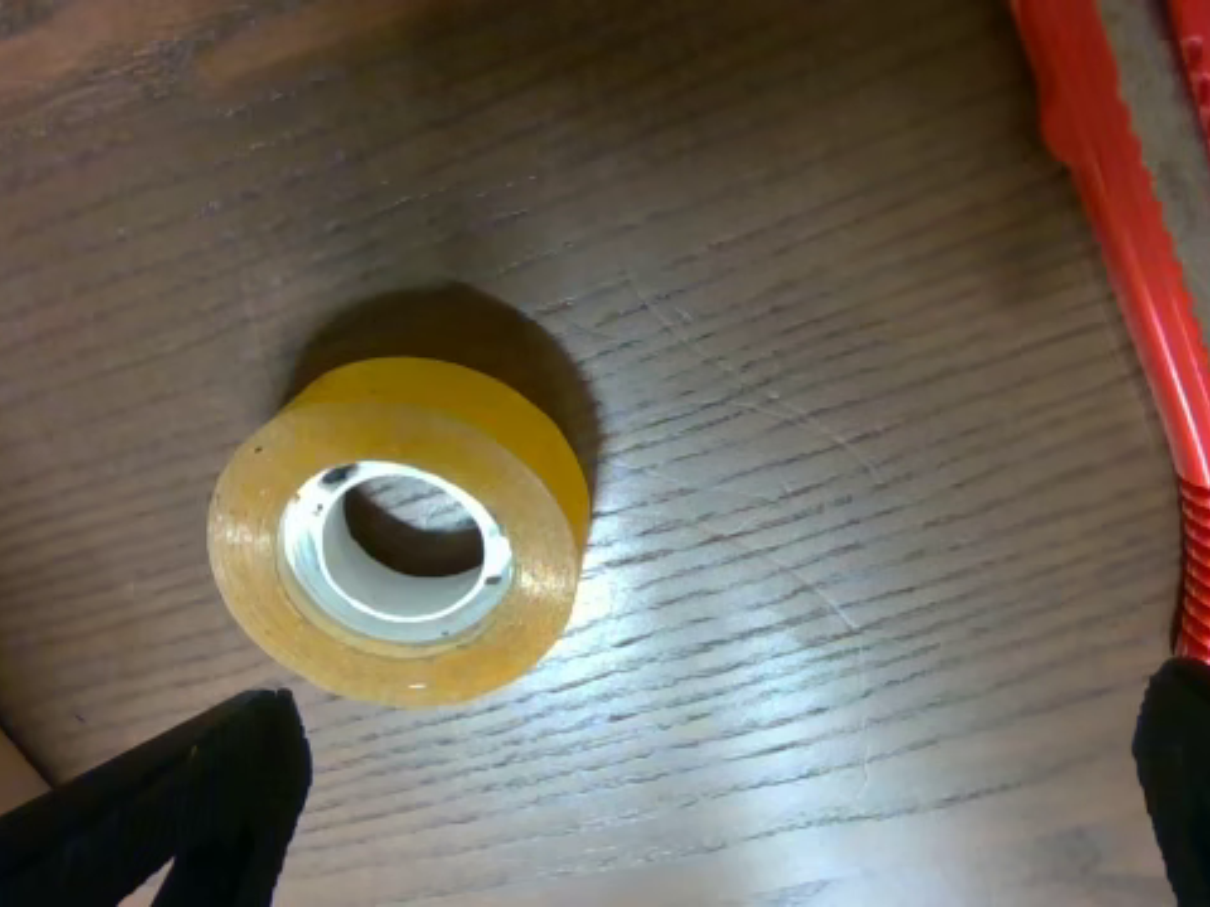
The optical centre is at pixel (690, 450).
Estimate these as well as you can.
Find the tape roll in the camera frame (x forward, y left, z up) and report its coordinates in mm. (132, 48, -31)
